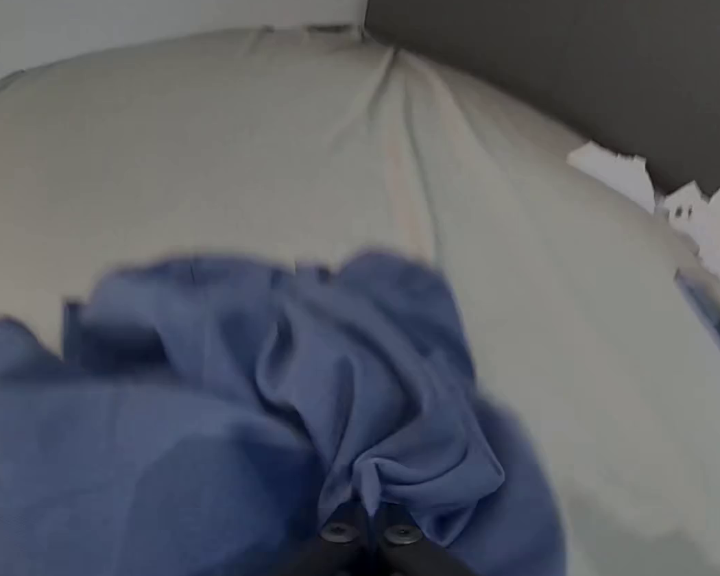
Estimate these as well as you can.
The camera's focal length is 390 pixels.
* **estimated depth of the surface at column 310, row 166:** 36.7 centimeters
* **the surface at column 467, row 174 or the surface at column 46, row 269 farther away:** the surface at column 467, row 174
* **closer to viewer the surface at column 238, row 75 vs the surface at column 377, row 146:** the surface at column 377, row 146
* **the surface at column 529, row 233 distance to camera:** 34.0 centimeters
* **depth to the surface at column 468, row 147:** 46.6 centimeters
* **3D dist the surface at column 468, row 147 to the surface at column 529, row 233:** 18.0 centimeters
